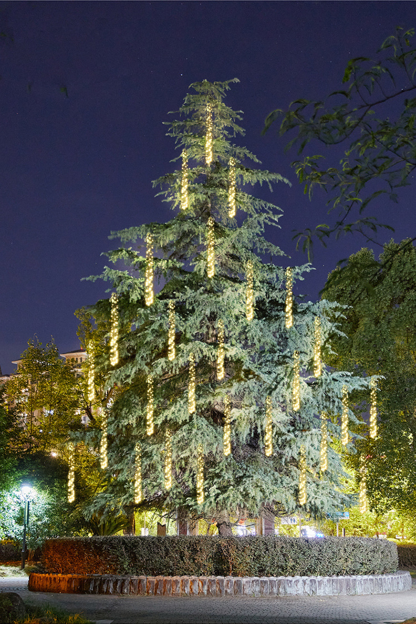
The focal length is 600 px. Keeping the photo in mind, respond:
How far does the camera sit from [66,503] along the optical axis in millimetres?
24266

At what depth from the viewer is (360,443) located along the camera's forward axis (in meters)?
22.7

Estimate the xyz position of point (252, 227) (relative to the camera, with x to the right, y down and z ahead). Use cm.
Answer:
(130, -248, 1753)

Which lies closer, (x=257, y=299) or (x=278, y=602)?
(x=278, y=602)

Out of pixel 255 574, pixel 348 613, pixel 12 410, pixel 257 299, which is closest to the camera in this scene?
pixel 348 613

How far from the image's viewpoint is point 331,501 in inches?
607

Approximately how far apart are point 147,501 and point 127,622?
6.80 metres

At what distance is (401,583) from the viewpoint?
570 inches

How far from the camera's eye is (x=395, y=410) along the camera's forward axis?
63.8 feet

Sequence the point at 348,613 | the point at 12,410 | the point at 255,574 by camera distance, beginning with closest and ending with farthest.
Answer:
the point at 348,613
the point at 255,574
the point at 12,410

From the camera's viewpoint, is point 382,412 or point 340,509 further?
point 382,412

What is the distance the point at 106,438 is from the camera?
16.9 meters

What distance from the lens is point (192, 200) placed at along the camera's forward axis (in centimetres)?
1797

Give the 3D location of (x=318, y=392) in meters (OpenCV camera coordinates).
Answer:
(3.03, 2.20, 16.42)

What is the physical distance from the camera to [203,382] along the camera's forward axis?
16.9 meters

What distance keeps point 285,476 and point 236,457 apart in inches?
63.6

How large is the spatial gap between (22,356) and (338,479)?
24049 mm

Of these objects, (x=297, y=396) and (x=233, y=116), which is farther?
(x=233, y=116)

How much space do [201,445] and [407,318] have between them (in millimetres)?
7575

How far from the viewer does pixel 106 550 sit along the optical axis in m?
14.6

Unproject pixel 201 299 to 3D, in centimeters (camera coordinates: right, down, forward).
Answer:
(-18, -35, 1648)

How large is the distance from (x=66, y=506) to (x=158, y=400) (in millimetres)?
10212

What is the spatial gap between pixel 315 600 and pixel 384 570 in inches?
117
